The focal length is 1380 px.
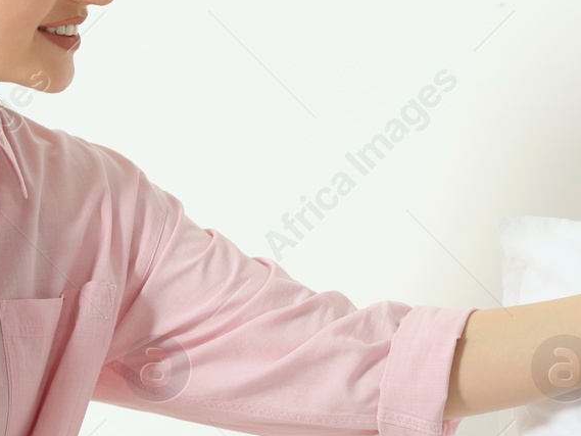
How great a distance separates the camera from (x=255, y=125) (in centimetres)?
188

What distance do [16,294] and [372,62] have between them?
2.01 feet

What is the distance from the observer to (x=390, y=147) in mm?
1791

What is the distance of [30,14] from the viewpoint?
49.9 inches

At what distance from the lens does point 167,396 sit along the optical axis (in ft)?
4.92

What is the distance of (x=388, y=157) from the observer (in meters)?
1.80

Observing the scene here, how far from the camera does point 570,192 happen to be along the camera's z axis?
1705mm

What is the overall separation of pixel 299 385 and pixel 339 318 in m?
0.08

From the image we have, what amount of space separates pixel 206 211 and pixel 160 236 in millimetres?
452

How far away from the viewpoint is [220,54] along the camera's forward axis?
1883 millimetres

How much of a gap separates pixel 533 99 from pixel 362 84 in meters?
0.23

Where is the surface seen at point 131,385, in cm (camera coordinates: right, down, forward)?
(-17, 18, 153)

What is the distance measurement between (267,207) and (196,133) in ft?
0.48

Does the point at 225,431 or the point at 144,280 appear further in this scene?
the point at 225,431

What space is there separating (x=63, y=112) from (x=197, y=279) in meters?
0.63

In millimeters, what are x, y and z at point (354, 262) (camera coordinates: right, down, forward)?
(86, 60, 1847)

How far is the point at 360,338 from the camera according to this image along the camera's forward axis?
4.73 feet

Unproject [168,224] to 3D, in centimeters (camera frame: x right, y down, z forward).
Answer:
(-13, 1, 150)

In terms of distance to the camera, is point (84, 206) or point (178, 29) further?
point (178, 29)

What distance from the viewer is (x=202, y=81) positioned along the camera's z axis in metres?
1.90

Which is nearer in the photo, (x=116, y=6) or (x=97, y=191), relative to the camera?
(x=97, y=191)
